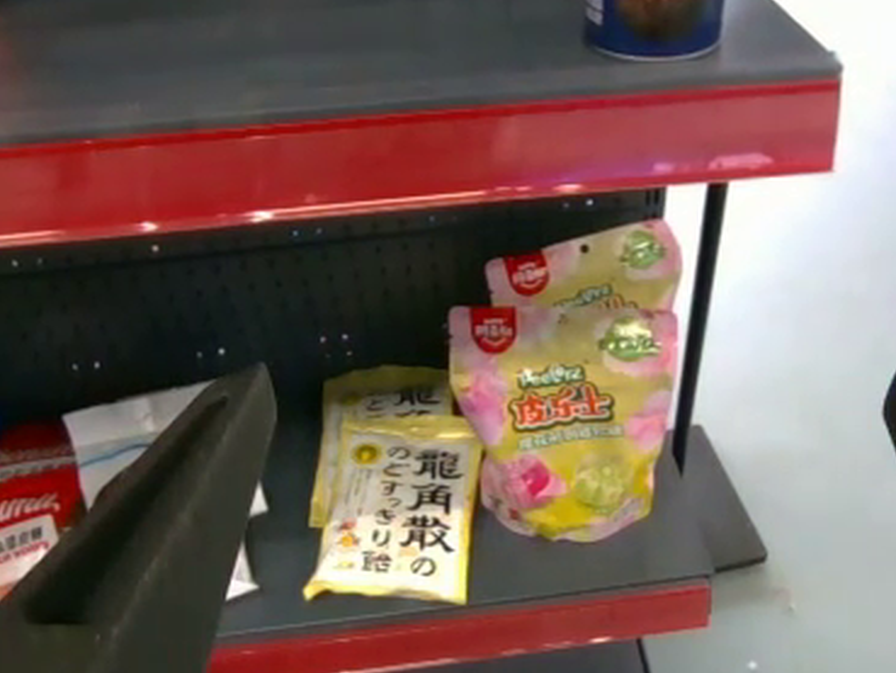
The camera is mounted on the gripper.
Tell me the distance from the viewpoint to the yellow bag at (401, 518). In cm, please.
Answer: 68.9
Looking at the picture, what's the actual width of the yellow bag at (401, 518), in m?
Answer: 0.121
